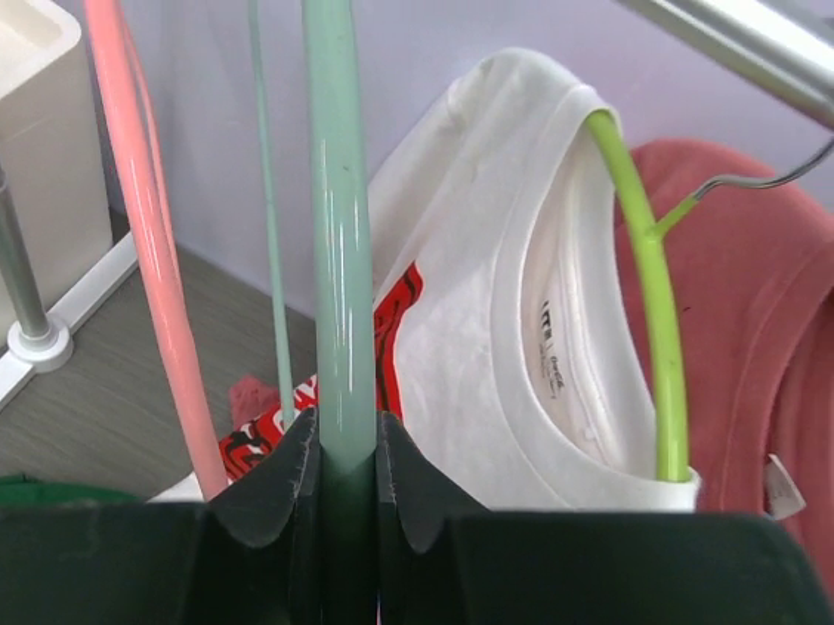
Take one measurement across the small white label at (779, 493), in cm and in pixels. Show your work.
Real size: about 2.3 cm
Opposite edges: (765, 469), (792, 515)
Size in the image = sqrt((792 - 765)^2 + (515 - 469)^2) = 53 px
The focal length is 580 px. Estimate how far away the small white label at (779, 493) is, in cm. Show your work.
Depth = focal length * real size / size in the image = 580 * 2.3 / 53 = 25.2 cm
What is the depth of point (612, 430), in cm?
23.5
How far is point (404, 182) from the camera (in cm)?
45.5
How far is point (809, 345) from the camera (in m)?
0.258
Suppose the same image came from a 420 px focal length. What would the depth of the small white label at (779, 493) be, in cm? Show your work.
Depth = focal length * real size / size in the image = 420 * 2.3 / 53 = 18.2 cm
